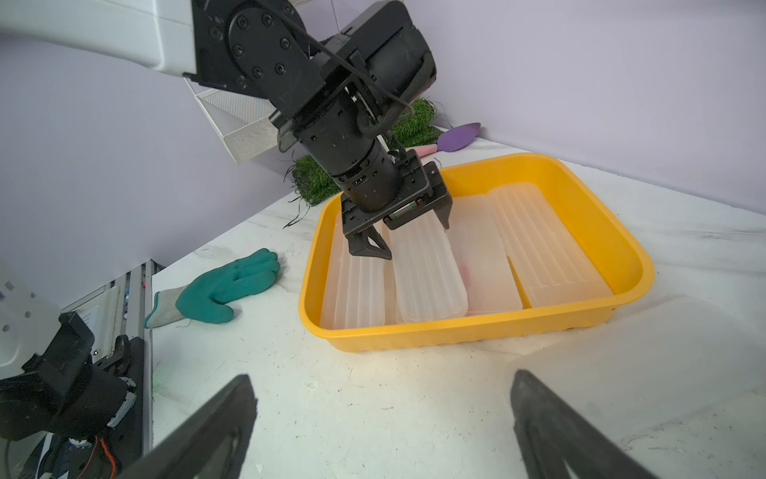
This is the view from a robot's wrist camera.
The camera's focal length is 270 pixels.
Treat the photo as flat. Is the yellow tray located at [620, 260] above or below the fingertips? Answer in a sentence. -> The yellow tray located at [620, 260] appears above the fingertips in the photo.
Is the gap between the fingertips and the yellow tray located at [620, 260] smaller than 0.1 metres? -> No.
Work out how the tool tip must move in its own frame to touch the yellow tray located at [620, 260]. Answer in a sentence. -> Shift 0.247 metres right, 0.057 metres down and 0.174 metres forward.
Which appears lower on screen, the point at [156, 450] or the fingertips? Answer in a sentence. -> In the 2D image, the point at [156, 450] appears lower than the fingertips.
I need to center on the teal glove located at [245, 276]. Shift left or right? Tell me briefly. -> Left, judging by the image.
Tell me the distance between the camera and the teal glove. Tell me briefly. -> Approximately 0.442 metres.
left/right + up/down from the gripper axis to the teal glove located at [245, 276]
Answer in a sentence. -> The sideways and vertical offset from the gripper's axis to the teal glove located at [245, 276] is 0.221 metres left and 0.168 metres down.
